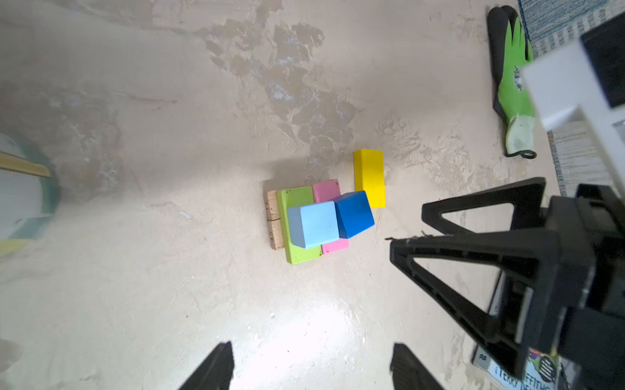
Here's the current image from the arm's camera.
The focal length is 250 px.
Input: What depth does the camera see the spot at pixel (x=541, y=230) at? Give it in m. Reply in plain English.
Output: The distance between the lens and the spot at pixel (x=541, y=230) is 0.113 meters.
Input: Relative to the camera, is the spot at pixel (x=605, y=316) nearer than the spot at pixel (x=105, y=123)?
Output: yes
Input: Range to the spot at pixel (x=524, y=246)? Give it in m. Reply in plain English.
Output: From where the picture was taken, the spot at pixel (x=524, y=246) is about 0.105 meters away.
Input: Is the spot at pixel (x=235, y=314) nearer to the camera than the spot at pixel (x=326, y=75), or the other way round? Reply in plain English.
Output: Of the spot at pixel (x=326, y=75) and the spot at pixel (x=235, y=314), nearest the camera position is the spot at pixel (x=235, y=314).
